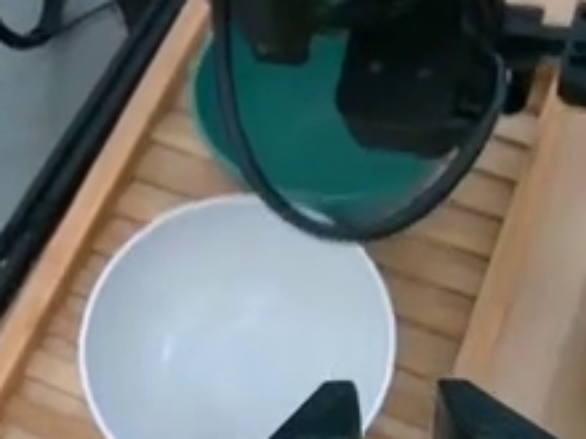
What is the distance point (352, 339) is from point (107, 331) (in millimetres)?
122

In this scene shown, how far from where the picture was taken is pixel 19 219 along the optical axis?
1.677 ft

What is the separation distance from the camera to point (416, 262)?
0.495 meters

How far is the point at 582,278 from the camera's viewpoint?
0.495 metres

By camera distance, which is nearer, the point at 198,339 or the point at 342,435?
the point at 342,435

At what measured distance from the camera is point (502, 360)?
47.4cm

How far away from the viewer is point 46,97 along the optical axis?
61.32 inches

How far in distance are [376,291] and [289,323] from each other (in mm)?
62

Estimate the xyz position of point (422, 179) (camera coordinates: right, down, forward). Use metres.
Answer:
(0.067, -0.020, 0.445)

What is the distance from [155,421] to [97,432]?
0.064 metres

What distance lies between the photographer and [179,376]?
445 millimetres

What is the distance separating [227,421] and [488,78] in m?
0.216

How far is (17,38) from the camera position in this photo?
4.967 ft

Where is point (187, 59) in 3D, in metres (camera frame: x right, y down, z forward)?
(-0.067, -0.101, 0.560)

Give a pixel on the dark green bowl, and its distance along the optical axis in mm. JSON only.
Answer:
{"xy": [318, 152], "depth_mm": 466}

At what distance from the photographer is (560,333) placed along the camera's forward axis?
1.576 ft

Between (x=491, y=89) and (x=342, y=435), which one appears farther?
(x=491, y=89)

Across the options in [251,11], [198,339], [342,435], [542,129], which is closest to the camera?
[342,435]
